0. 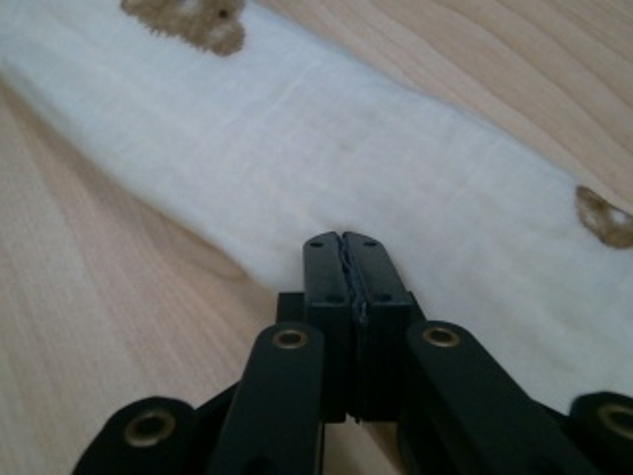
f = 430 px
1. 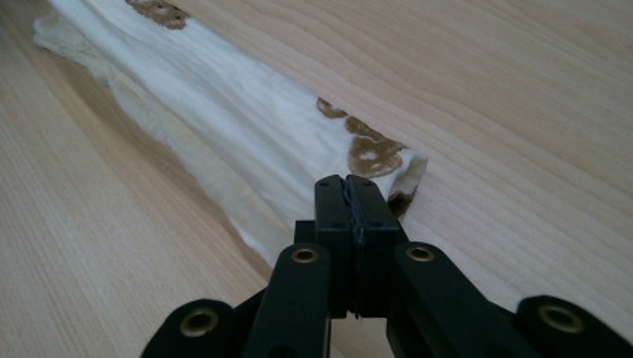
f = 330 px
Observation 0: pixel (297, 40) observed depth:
15 cm
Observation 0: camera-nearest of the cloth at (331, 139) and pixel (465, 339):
pixel (465, 339)
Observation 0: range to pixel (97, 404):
11 cm
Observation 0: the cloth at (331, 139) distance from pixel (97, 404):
10 cm
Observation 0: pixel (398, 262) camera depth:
10 cm
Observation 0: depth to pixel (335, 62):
15 cm
